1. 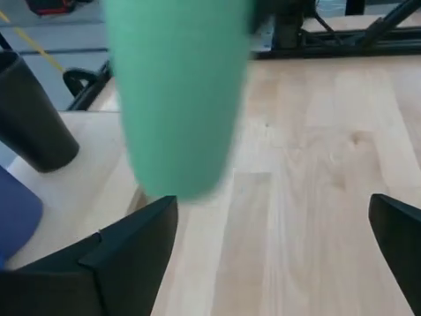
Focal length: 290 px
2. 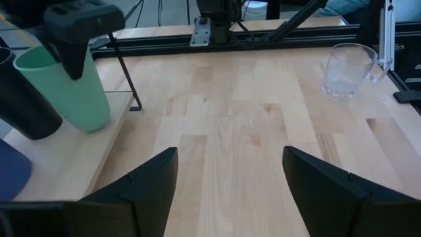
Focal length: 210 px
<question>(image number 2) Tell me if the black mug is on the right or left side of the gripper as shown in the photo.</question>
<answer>left</answer>
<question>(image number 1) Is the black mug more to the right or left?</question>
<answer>left</answer>
